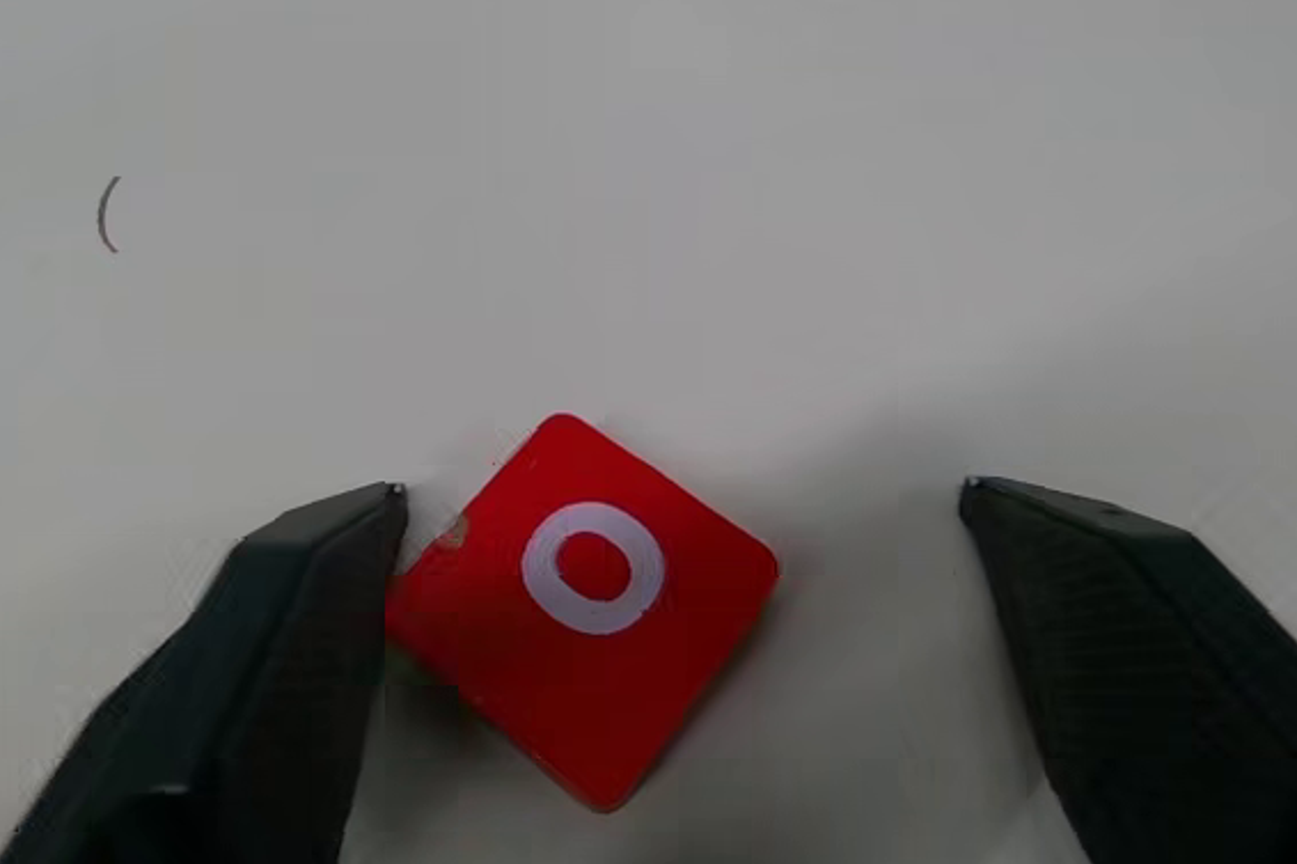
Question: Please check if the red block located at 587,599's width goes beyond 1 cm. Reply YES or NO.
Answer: YES

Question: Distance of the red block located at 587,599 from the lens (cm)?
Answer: It's 9 cm away.

